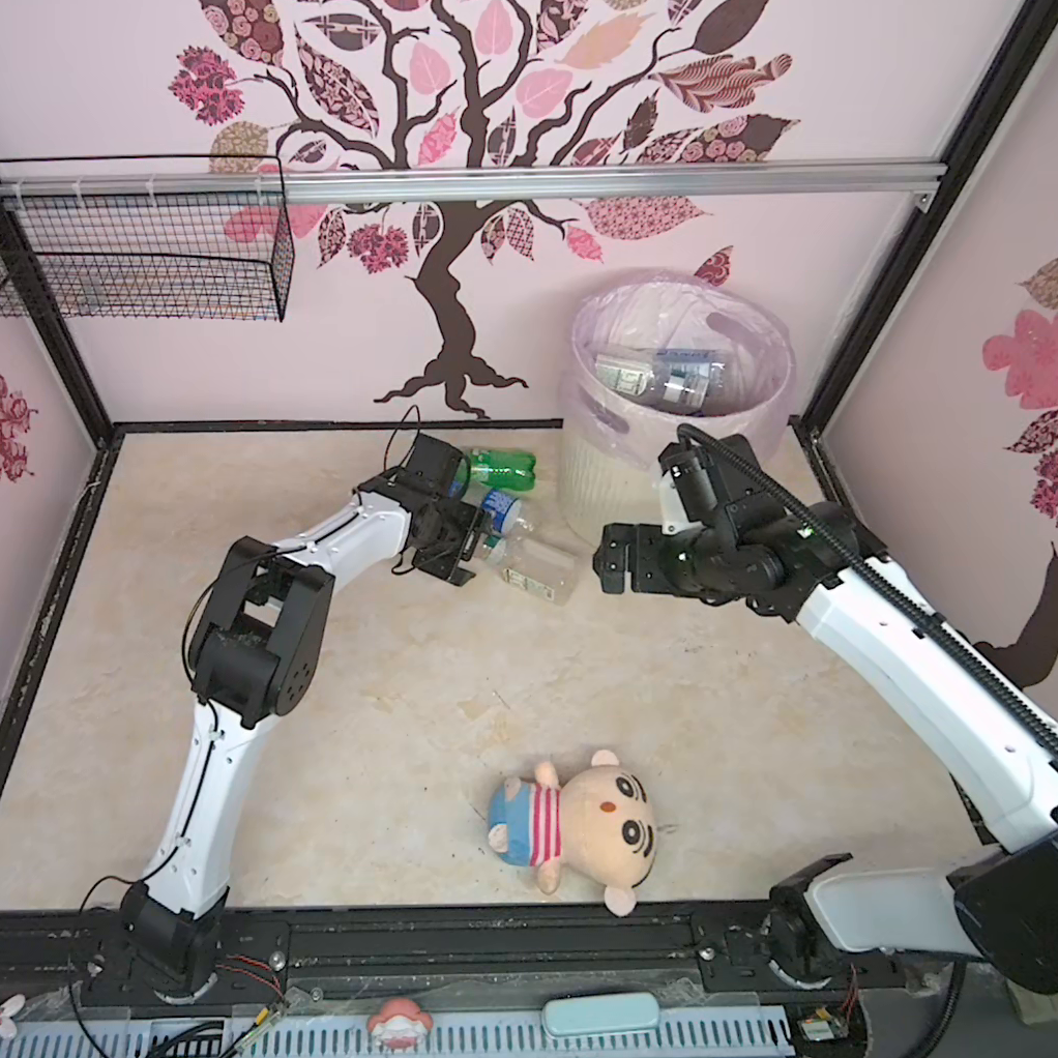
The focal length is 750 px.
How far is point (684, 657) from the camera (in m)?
0.971
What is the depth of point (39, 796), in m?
0.862
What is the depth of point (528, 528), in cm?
104.8
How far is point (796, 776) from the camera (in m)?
0.881
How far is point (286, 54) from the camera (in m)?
0.842
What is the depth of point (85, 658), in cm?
97.2
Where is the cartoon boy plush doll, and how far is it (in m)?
(596, 826), 0.763 m
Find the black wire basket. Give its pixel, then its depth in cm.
(112, 232), 95.1 cm
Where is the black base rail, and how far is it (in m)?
(437, 993), 0.736 m
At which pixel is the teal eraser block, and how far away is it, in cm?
(635, 1008), 69.3 cm
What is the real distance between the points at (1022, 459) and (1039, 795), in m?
0.577
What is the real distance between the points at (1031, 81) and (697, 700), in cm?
80.1
